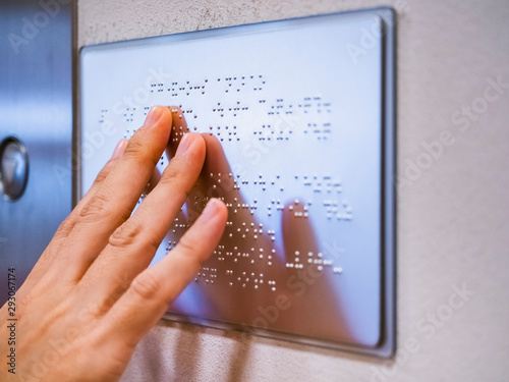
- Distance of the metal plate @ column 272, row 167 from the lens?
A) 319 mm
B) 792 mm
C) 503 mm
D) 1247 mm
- A)
